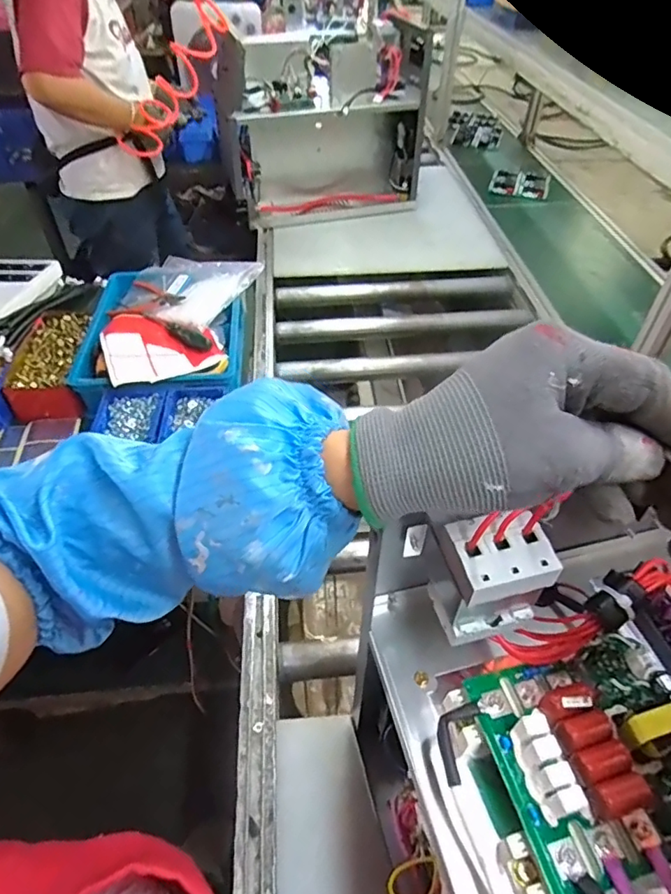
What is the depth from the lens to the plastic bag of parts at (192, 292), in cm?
110.3
